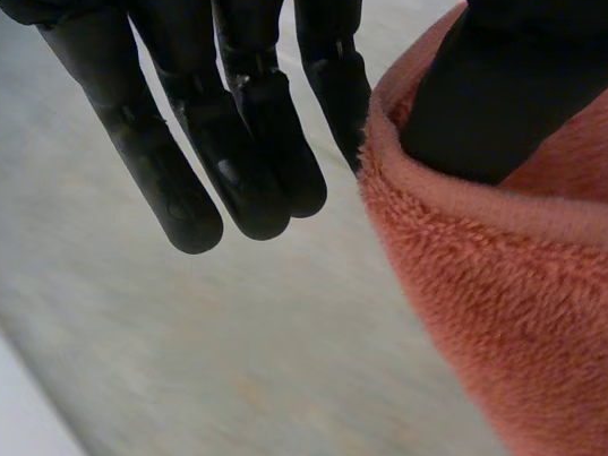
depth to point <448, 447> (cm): 51
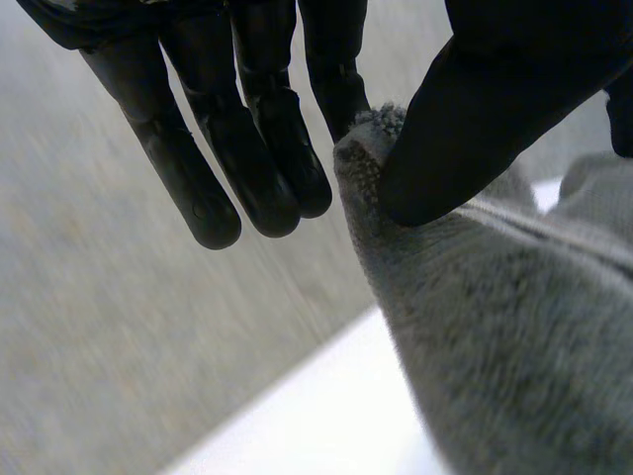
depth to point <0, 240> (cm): 56
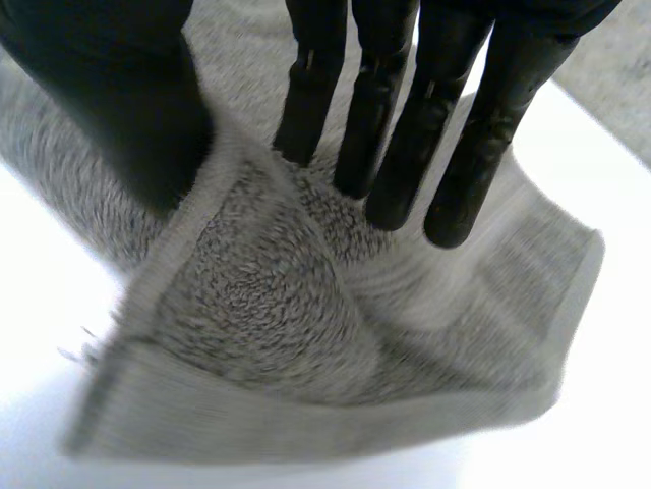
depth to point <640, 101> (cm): 50
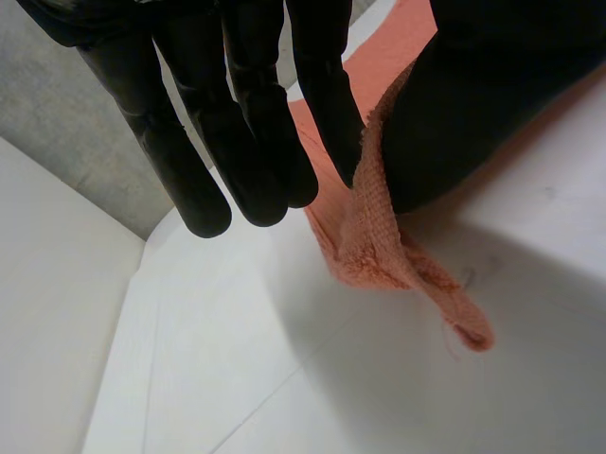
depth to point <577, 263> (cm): 12
